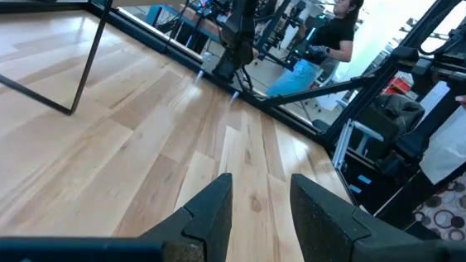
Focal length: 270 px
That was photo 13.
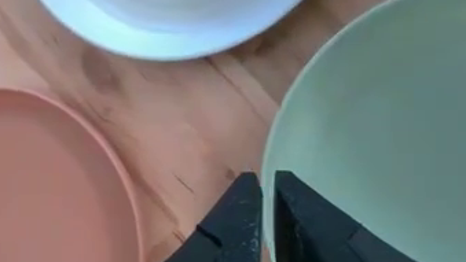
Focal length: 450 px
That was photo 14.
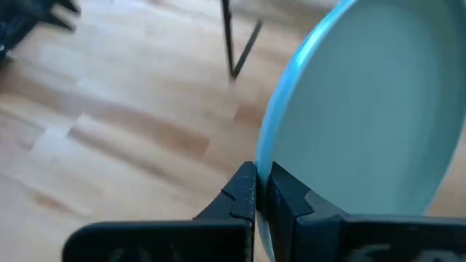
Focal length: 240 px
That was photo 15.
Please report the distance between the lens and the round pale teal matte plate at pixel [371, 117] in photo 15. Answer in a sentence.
The round pale teal matte plate at pixel [371, 117] in photo 15 lies at roughly 0.152m from the camera.
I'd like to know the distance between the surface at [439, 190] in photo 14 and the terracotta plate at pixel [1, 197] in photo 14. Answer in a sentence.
The straight-line distance between the surface at [439, 190] in photo 14 and the terracotta plate at pixel [1, 197] in photo 14 is 0.265m.
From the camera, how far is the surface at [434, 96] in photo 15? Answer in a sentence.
Relative to the camera, the surface at [434, 96] in photo 15 sits at a depth of 0.175m.
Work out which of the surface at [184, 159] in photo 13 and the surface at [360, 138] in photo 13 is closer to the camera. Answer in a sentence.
Between the surface at [184, 159] in photo 13 and the surface at [360, 138] in photo 13, the one more in the foreground is the surface at [184, 159] in photo 13.
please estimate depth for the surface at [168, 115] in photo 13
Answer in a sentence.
In camera coordinates, the surface at [168, 115] in photo 13 has a depth of 0.461m.
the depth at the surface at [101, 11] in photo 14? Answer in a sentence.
The estimated depth of the surface at [101, 11] in photo 14 from the camera is 0.252m.
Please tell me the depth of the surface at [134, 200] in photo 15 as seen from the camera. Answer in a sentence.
Along the camera's viewing axis, the surface at [134, 200] in photo 15 is 0.349m out.
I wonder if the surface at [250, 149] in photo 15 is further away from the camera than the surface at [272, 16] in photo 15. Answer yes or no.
No.
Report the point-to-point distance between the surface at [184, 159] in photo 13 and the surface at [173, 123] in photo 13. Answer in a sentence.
A straight line from the surface at [184, 159] in photo 13 to the surface at [173, 123] in photo 13 would be 0.090m long.
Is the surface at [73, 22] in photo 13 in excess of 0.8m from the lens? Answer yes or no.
No.
